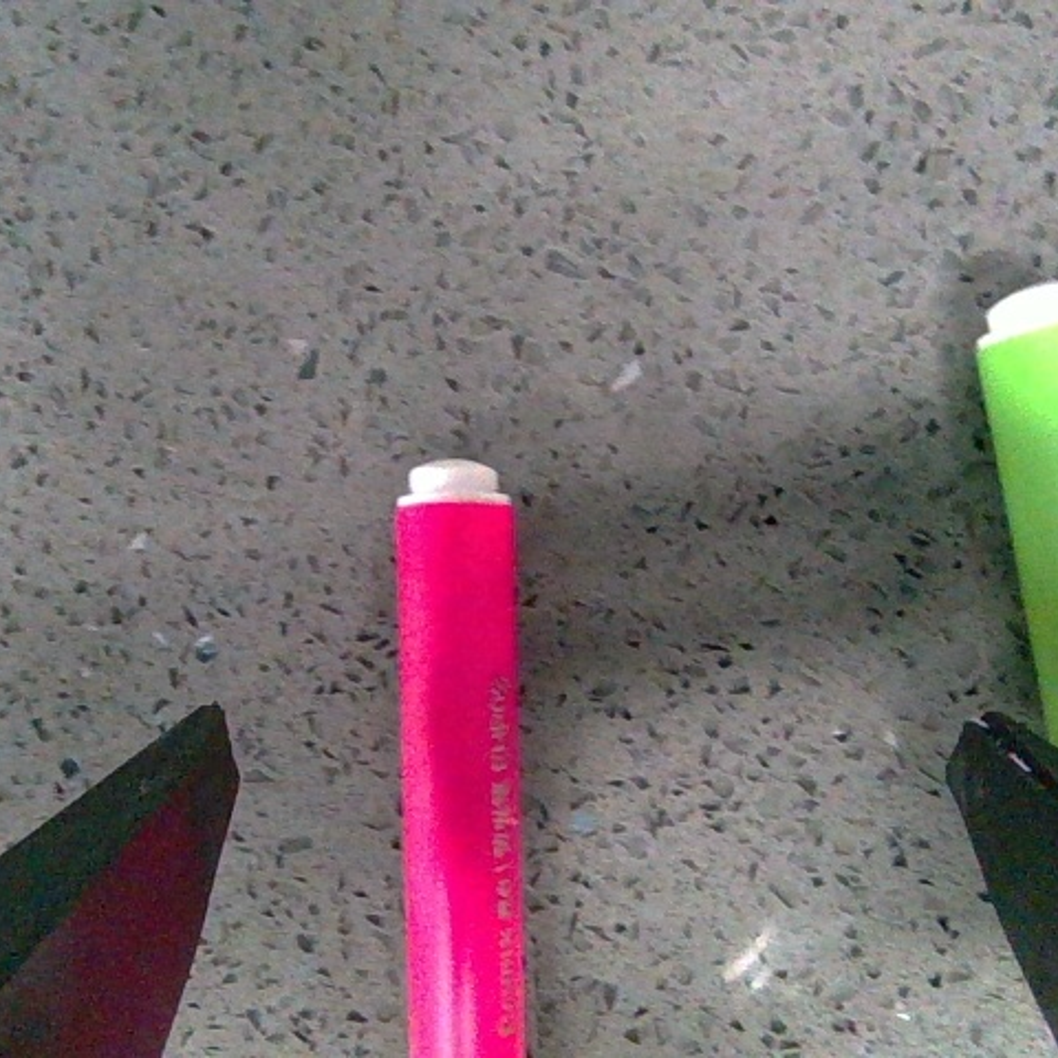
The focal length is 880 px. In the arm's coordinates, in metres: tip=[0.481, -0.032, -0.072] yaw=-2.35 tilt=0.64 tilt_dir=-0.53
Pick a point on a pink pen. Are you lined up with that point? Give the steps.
Pink pen: at (463, 836)
Going straight down, the gripper lands at: (587, 719)
Error right in the image ≈ -0.014 m
Error up in the image ≈ -0.014 m
Image right, in the arm's axes = (cos(yaw), sin(yaw)) = (cos(-2.35), sin(-2.35)) = (-0.703, -0.711)
Image up, in the arm's axes = (-sin(yaw), cos(yaw)) = (0.711, -0.703)
Move = error right · image right + error up · image up = -0.014 · (-0.703, -0.711) + (-0.014) · (0.711, -0.703) = (0.000, 0.020) m
Goal = tip + move = (0.481, -0.032) + (0.000, 0.020) = (0.481, -0.012) m
Distance to move = √(0.000² + 0.020²) = 0.02000 m
Lined up (within 0.02 m)? 0.02000 ≥ 0.02, so no
